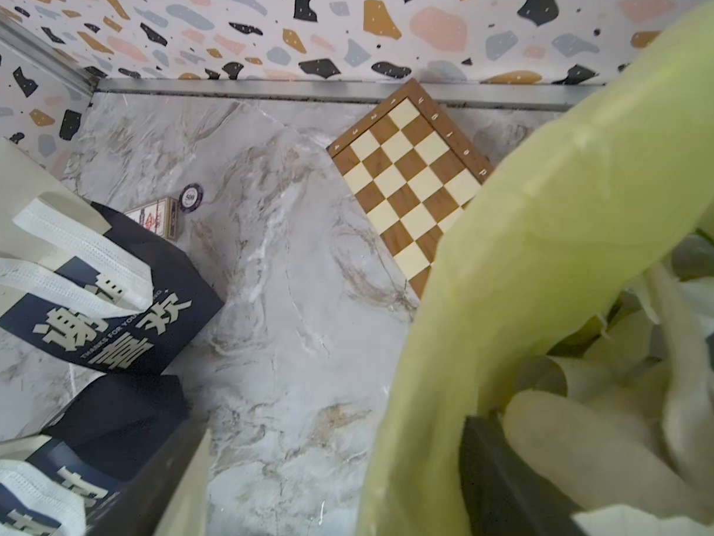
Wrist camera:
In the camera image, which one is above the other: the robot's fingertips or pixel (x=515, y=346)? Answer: pixel (x=515, y=346)
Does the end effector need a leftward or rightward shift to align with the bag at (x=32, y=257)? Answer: left
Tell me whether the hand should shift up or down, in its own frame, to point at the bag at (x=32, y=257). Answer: down
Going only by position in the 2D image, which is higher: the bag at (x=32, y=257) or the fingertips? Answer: the bag at (x=32, y=257)
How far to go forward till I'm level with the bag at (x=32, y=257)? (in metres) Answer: 0.209
